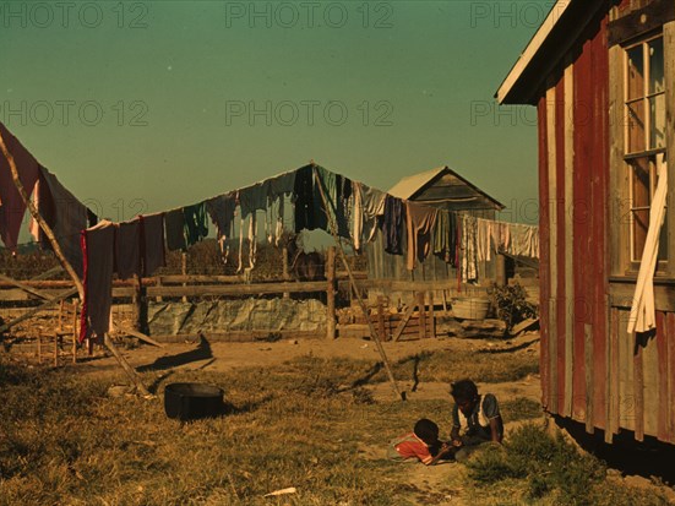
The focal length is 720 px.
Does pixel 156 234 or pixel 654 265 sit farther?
pixel 156 234

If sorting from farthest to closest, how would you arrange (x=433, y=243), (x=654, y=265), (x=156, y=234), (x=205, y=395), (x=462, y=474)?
(x=433, y=243) > (x=156, y=234) > (x=205, y=395) > (x=462, y=474) > (x=654, y=265)

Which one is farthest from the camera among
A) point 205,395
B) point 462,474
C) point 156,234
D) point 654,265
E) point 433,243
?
point 433,243

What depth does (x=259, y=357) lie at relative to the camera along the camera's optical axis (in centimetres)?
1674

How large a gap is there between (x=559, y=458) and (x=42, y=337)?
42.1ft

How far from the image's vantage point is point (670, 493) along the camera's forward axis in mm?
6976

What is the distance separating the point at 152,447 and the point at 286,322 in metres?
10.9

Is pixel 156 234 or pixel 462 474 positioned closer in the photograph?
pixel 462 474

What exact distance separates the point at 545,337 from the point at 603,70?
3.05 metres

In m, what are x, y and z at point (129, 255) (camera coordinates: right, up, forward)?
(-3.45, -0.04, 11.93)

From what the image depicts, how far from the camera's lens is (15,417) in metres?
9.92

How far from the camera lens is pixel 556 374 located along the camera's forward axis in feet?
26.2

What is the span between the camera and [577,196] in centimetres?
753

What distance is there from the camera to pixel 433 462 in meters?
8.02

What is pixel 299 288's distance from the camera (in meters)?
19.2

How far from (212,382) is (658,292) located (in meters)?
8.73

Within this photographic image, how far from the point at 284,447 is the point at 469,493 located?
254 cm

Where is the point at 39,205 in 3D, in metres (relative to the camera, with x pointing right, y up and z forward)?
(-4.58, 0.73, 11.10)

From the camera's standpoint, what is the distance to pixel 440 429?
9.88 metres

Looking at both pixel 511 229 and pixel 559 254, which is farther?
pixel 511 229

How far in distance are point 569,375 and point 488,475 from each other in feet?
4.67

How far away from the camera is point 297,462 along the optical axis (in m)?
8.02

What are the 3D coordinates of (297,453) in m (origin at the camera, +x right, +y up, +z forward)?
(-0.47, -2.35, 8.39)
